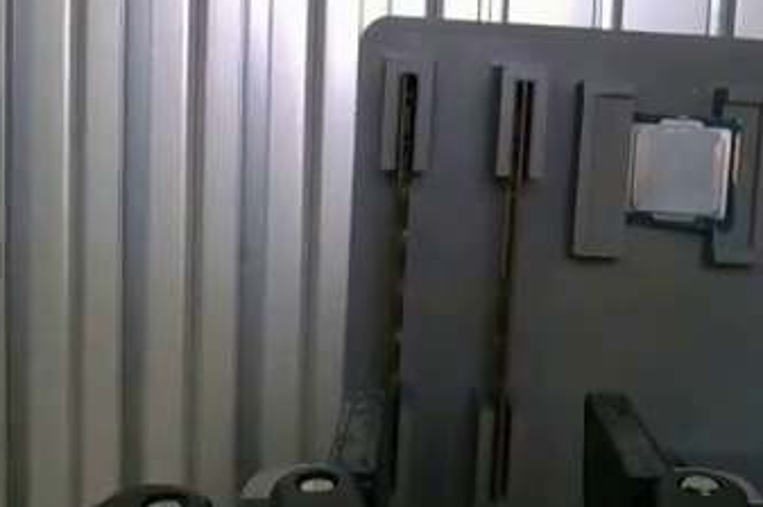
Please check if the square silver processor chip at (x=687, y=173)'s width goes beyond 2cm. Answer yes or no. yes
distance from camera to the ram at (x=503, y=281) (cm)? 29.9cm
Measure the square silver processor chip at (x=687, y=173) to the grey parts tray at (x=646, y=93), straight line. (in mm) 29mm
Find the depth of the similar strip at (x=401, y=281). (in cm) 29.8cm
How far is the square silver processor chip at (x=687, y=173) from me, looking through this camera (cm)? 29.2cm
